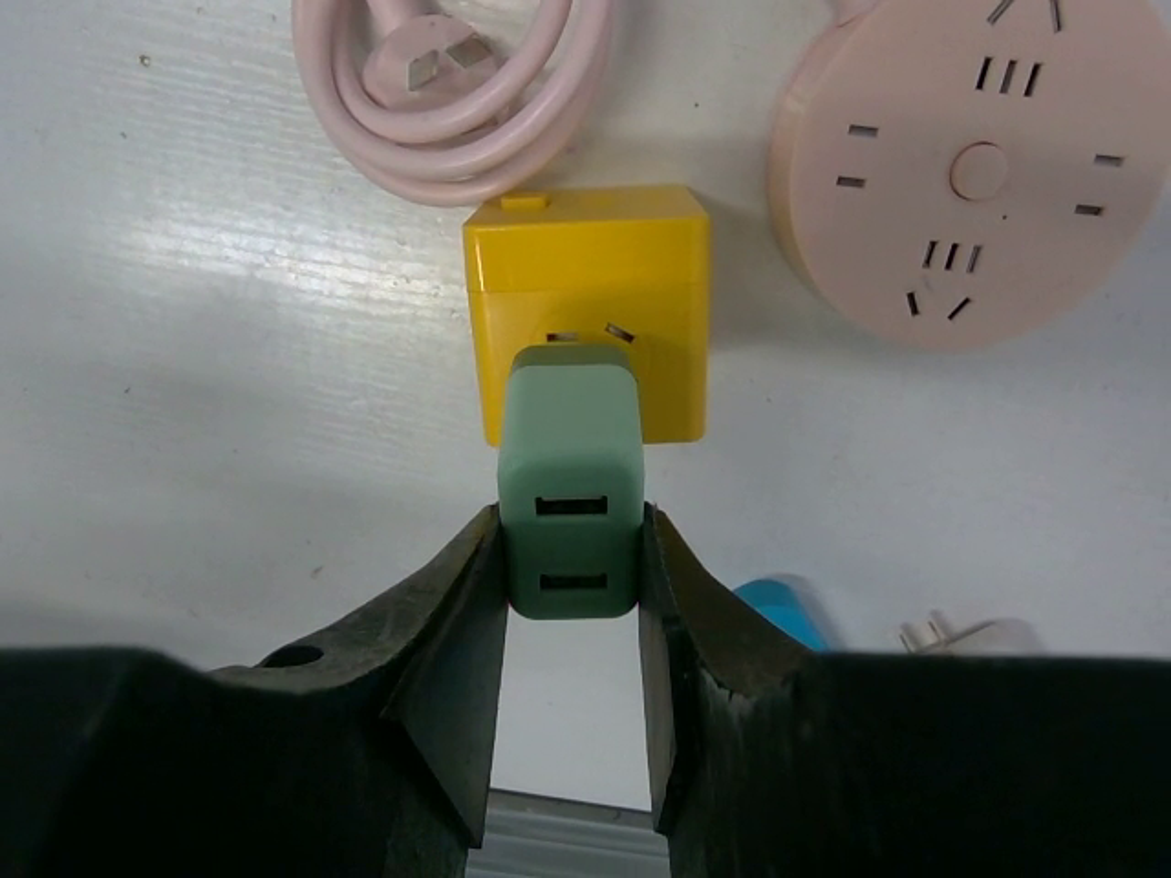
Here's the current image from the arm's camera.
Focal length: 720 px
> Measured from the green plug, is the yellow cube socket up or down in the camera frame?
up
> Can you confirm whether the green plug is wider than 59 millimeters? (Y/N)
N
